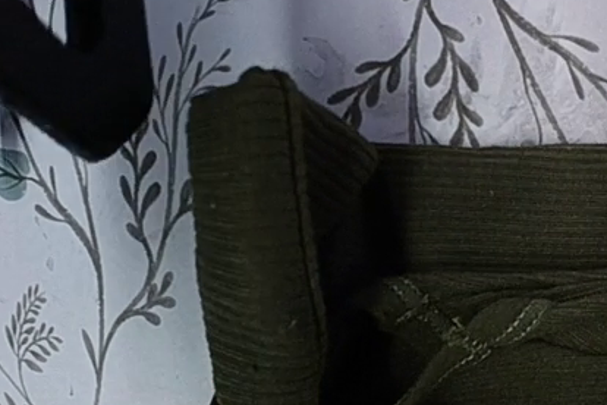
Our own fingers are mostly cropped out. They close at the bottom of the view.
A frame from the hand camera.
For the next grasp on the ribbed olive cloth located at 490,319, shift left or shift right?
right
